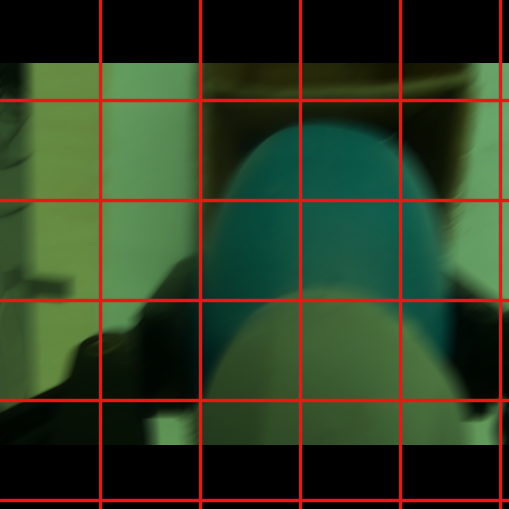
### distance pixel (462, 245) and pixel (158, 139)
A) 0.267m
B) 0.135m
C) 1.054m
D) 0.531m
A)

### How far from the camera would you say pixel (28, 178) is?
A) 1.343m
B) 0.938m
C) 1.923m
B)

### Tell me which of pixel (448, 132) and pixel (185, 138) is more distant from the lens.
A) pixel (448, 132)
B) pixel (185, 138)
B)

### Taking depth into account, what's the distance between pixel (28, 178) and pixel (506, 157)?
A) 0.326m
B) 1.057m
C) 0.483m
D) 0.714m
B)

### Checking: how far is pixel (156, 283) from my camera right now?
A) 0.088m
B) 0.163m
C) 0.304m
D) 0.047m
C)

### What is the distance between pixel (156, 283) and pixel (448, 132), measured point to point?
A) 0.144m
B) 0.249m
B)

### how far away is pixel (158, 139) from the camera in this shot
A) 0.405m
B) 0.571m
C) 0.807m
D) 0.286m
D)

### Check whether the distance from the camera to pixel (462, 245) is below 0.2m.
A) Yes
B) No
B)

